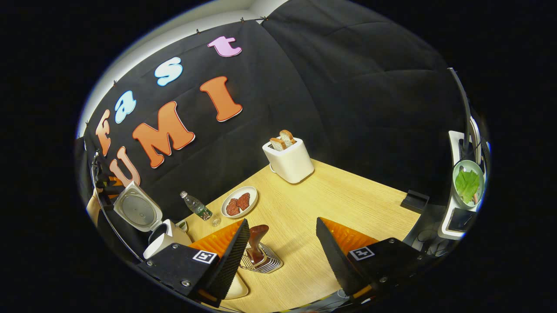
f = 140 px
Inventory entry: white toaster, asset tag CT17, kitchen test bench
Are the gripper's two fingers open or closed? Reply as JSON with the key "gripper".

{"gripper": "open"}

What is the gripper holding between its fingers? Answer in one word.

Nothing

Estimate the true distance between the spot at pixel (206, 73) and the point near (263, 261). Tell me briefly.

~0.952 m

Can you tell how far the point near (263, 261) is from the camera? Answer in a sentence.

That's 0.199 m.

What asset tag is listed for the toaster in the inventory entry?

CT17

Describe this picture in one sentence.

A fisheye view from a gripper shows a light wooden table with a white toaster, a plate of food and other items, in front of a black curtain with colourful letters on it.

